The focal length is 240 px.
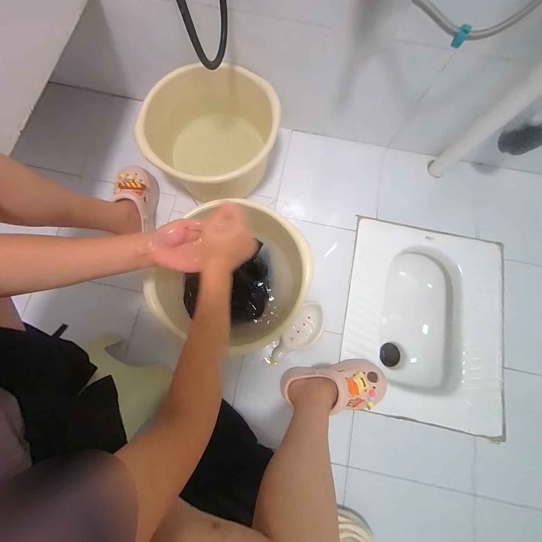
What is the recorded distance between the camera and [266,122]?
2.252 ft

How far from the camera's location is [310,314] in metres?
0.62

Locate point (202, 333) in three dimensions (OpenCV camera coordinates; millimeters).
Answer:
(-93, 84, 327)

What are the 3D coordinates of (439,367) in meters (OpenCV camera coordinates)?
(0.481, 0.275, 0.688)

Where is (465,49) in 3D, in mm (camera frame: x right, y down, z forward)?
(399, -455, 494)

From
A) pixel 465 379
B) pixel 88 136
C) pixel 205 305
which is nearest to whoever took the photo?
pixel 205 305

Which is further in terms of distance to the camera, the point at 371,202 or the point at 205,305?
the point at 371,202

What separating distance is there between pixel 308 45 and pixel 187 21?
30.0cm

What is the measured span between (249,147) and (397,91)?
414 millimetres

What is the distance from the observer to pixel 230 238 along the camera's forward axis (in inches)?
13.98

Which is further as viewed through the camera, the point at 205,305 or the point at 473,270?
the point at 473,270

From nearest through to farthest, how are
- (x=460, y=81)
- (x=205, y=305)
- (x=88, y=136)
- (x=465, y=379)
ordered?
1. (x=205, y=305)
2. (x=460, y=81)
3. (x=465, y=379)
4. (x=88, y=136)

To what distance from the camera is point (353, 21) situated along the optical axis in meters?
0.51

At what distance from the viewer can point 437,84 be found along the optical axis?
0.57m

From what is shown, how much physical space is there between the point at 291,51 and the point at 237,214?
1.649 ft

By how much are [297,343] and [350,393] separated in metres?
0.16

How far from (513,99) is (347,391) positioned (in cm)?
75.5

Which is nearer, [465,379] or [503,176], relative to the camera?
[465,379]

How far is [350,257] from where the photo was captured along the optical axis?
71.5 cm

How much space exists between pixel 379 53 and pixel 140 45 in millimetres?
588

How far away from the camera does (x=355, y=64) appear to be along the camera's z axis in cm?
58.2

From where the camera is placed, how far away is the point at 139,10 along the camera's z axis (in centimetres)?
55.0

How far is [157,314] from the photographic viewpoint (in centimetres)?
50.3
